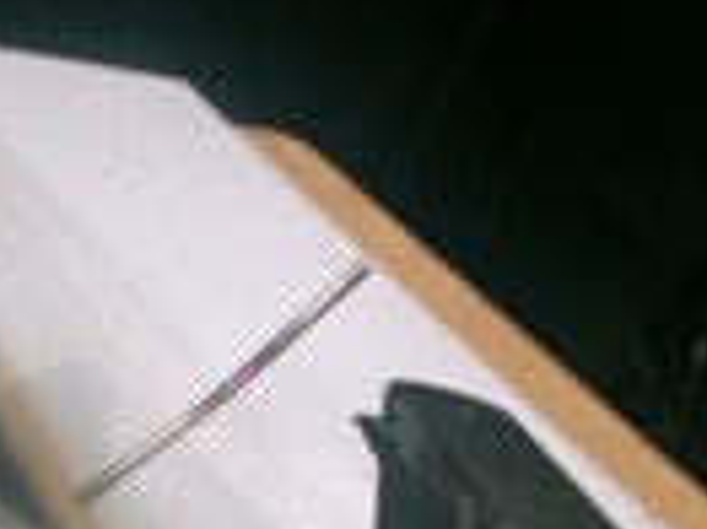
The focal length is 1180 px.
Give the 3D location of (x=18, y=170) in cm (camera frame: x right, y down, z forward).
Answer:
(-14.8, -4.3, 51.1)

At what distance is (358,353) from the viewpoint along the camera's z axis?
19.69 inches

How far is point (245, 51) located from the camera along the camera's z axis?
143.7 centimetres

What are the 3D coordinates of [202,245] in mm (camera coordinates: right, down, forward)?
(-68, -8, 525)

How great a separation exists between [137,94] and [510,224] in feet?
4.10

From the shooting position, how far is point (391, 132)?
1.66 metres

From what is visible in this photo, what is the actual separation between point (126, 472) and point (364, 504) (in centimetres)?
8.8

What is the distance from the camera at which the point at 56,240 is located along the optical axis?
0.47 metres

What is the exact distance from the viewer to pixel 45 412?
36.0cm

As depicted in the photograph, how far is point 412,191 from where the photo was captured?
1761 millimetres

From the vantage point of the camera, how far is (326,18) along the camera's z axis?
1482mm

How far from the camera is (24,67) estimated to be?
0.63 m

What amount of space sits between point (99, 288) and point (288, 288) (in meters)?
0.10

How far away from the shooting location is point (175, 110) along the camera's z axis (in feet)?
2.20

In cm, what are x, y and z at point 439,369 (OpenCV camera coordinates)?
(3.5, 4.6, 52.4)

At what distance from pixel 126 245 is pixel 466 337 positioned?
0.20m
